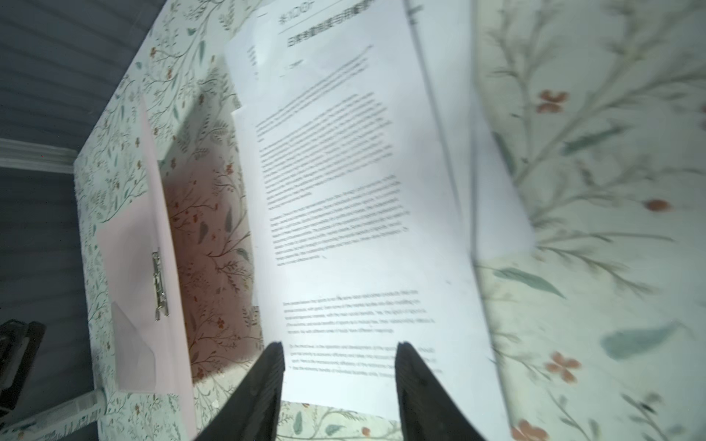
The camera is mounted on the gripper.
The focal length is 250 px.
Q: If the gripper moved sideways into the silver clip, which side of the gripper, left or right, would trail behind the contact, as the camera sees it?
A: Right
Q: Relative to the silver clip, is a rightward gripper move in the camera view a move toward or away from it?
A: Away from
